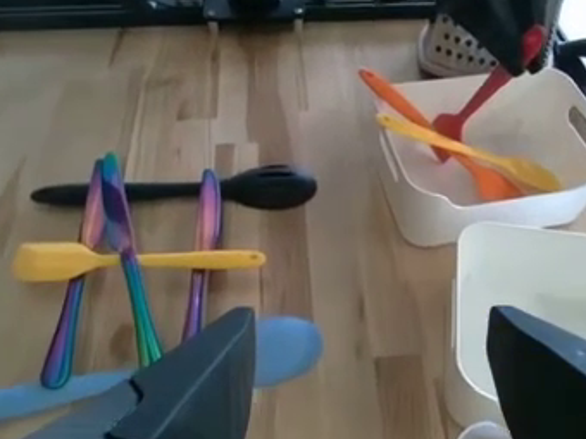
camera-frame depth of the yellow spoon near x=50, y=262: 45 cm.
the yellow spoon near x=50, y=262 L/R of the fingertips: Left.
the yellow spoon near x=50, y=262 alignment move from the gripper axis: Left by 24 cm, down by 13 cm.
